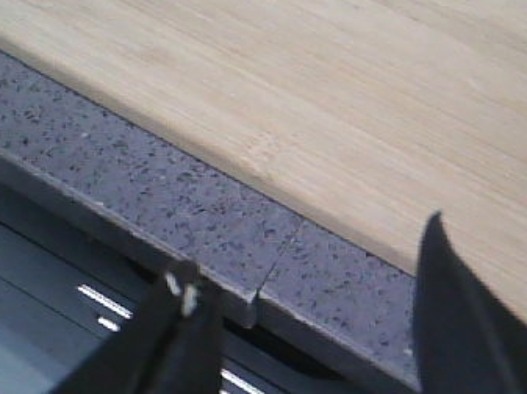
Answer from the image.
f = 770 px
Is the wooden cutting board near (335, 10) right of the gripper or left of it?
To grasp the wooden cutting board near (335, 10), the jaws have to slide right.

Along the gripper's pointing direction, how far is the fingertip plane from the wooden cutting board near (335, 10)? Give it in centimeters.
The along-axis distance from the fingertips to the wooden cutting board near (335, 10) works out to 26.1 cm.

